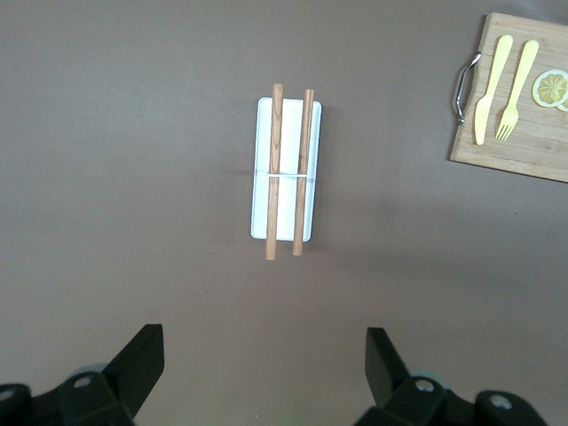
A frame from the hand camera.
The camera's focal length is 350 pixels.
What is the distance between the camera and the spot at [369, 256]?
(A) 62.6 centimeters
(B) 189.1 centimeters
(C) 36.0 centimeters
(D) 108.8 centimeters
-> (A)
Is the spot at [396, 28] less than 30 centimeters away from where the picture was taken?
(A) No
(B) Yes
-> (A)
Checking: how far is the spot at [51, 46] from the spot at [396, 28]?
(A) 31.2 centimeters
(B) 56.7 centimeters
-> (B)
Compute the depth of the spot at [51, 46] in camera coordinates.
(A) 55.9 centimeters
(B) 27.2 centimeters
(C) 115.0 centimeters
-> (A)
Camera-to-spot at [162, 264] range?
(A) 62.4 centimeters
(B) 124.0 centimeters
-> (A)
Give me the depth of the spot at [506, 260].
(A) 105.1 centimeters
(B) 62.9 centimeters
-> (B)
